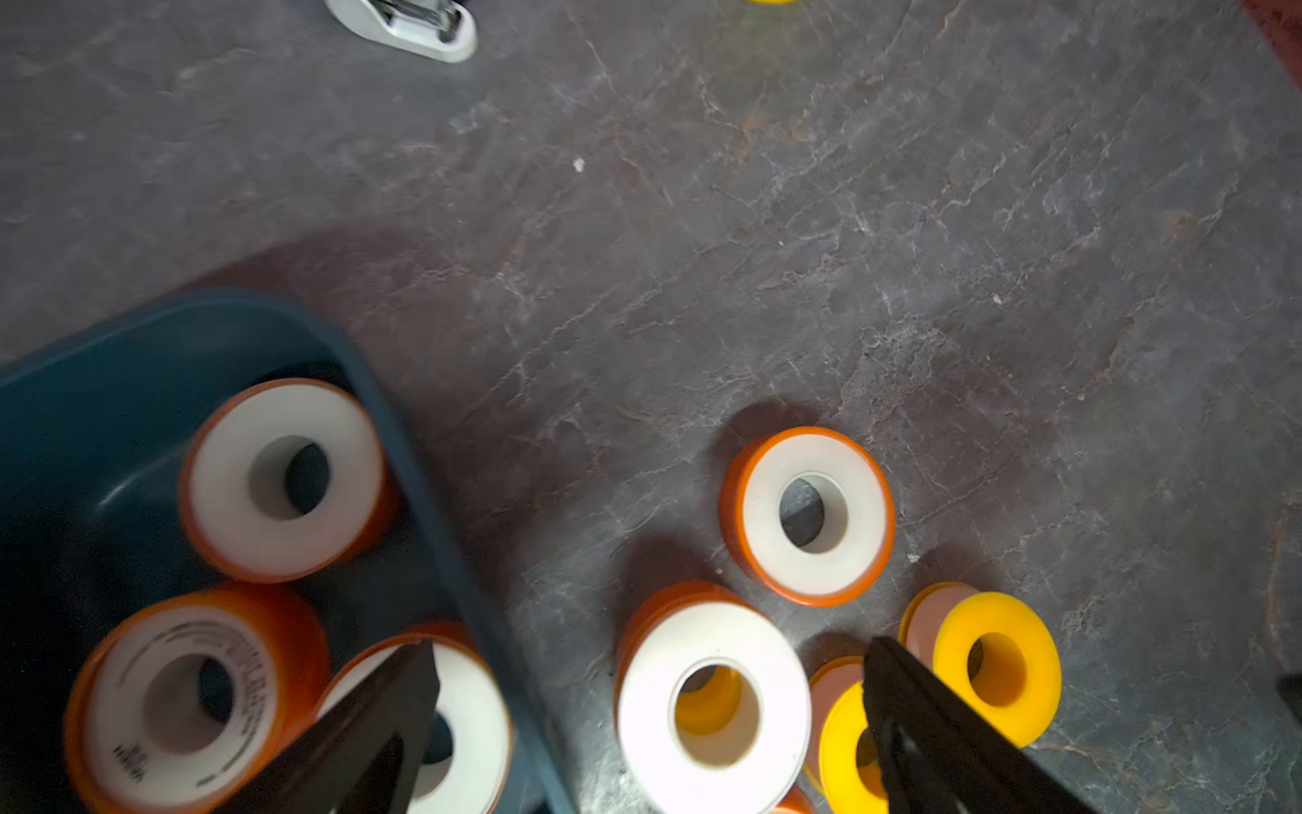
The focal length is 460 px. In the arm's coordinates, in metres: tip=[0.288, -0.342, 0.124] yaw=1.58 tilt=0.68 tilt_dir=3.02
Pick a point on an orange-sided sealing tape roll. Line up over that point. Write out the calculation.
Orange-sided sealing tape roll: pixel (260, 540)
Where the gripper would land: (620, 578)
Error right in the image: about -0.134 m
Error up in the image: about 0.019 m
Image right, in the arm's axes = (cos(yaw), sin(yaw)) = (cos(1.58), sin(1.58)) = (-0.009, 1.000)
Image up, in the arm's axes = (-sin(yaw), cos(yaw)) = (-1.000, -0.009)
Move = error right * image right + error up * image up = -0.134 * (-0.009, 1.000) + 0.019 * (-1.000, -0.009) = (-0.018, -0.134) m
Target = tip + move = (0.288, -0.342) + (-0.018, -0.134) = (0.270, -0.476) m
Length of the move = sqrt((-0.018)^2 + (-0.134)^2) = 0.135 m
Lined up already (within 0.02 m)? 0.135 >= 0.02, so no
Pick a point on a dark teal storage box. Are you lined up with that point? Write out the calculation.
Dark teal storage box: pixel (106, 405)
Where the gripper would land: (620, 578)
Error right in the image: about -0.178 m
Error up in the image: about 0.063 m
Image right, in the arm's axes = (cos(yaw), sin(yaw)) = (cos(1.58), sin(1.58)) = (-0.009, 1.000)
Image up, in the arm's axes = (-sin(yaw), cos(yaw)) = (-1.000, -0.009)
Move = error right * image right + error up * image up = -0.178 * (-0.009, 1.000) + 0.063 * (-1.000, -0.009) = (-0.061, -0.179) m
Target = tip + move = (0.288, -0.342) + (-0.061, -0.179) = (0.227, -0.521) m
Length of the move = sqrt((-0.061)^2 + (-0.179)^2) = 0.189 m
Lined up (within 0.02 m)? 0.189 >= 0.02, so no
